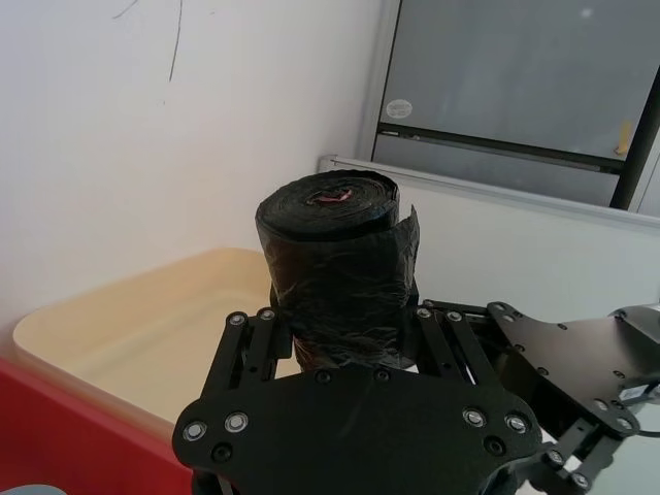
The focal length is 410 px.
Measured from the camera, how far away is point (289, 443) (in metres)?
0.103

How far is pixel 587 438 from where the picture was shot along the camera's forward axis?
173mm

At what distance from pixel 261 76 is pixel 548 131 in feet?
2.420

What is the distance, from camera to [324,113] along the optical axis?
2.704 ft

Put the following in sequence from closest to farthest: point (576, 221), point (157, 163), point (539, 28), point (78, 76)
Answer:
point (78, 76)
point (157, 163)
point (576, 221)
point (539, 28)

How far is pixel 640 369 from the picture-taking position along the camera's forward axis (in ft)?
0.663

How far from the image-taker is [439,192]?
771mm

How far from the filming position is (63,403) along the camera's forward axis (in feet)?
0.881

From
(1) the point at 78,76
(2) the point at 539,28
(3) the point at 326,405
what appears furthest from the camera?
(2) the point at 539,28

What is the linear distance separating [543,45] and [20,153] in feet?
3.469

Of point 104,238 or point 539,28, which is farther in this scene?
point 539,28

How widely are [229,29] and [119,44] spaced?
16.6 cm

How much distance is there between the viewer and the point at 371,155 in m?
1.080

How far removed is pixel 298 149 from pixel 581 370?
25.43 inches

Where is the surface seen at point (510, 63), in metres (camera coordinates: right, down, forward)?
(0.438, -0.446, 0.969)

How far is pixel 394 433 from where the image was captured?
104 mm

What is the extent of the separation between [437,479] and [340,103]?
879 mm

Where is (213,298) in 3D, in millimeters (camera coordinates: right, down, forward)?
(-178, 77, 627)

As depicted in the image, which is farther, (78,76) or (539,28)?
(539,28)

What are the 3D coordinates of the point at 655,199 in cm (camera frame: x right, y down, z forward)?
(73.7, -11.0, 90.7)

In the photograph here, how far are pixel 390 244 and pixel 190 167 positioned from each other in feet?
1.416

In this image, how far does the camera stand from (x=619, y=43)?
0.907m

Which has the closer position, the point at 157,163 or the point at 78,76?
the point at 78,76
